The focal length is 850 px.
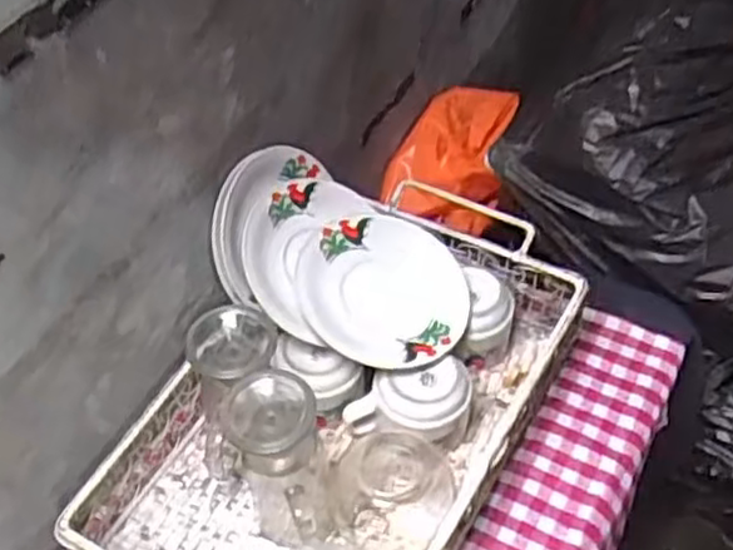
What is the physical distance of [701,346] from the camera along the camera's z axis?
0.848 m

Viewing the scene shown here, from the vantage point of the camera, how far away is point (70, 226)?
54.0 centimetres

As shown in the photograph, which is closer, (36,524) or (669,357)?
(36,524)

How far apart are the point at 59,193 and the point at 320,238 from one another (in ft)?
0.843

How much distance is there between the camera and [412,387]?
68.5cm

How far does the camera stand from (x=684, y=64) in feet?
2.624

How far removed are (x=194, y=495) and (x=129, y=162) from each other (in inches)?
11.42

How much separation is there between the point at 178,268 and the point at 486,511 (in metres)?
0.317

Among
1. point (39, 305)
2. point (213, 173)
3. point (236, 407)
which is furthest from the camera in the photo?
point (213, 173)

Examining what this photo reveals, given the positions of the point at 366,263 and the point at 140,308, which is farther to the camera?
the point at 366,263

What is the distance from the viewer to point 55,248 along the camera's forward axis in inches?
20.91

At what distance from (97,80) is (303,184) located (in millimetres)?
252

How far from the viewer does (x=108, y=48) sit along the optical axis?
1.678 feet

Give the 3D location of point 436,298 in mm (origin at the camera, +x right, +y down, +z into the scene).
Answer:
(59, 21, 727)

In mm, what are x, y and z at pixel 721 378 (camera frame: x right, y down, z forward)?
(358, 107, 886)

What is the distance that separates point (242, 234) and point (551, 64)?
55.9 cm

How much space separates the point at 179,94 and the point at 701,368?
0.591 meters

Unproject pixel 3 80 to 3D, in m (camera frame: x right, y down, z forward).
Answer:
(-0.193, -0.103, 0.442)

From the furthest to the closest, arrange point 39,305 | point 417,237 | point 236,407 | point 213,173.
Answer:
1. point 417,237
2. point 213,173
3. point 236,407
4. point 39,305

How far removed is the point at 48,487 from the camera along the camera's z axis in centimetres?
60.9

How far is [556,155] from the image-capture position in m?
0.787

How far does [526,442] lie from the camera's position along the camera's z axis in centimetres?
72.1
